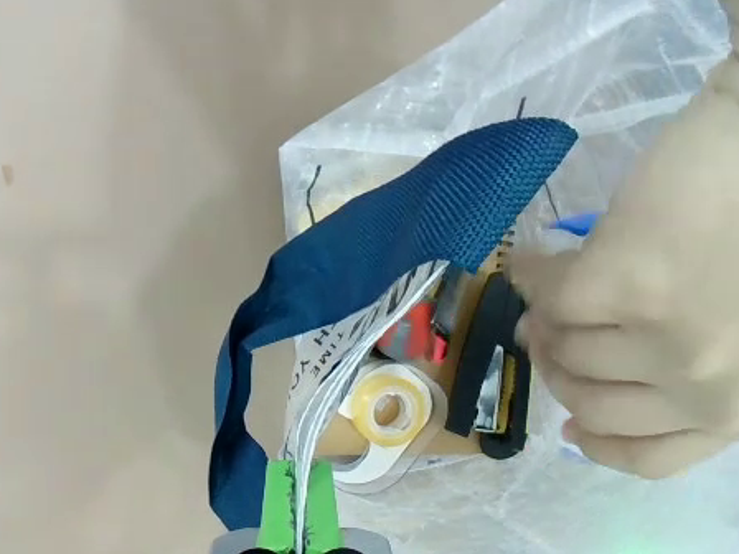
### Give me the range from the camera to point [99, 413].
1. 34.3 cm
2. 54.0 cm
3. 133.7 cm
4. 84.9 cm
1

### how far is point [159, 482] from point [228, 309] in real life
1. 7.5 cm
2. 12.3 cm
2

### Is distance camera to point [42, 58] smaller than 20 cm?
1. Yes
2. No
2

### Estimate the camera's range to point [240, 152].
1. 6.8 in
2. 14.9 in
2

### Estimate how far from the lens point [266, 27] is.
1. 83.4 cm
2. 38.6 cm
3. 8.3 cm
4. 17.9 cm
2

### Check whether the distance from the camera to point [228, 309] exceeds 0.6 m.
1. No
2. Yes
1

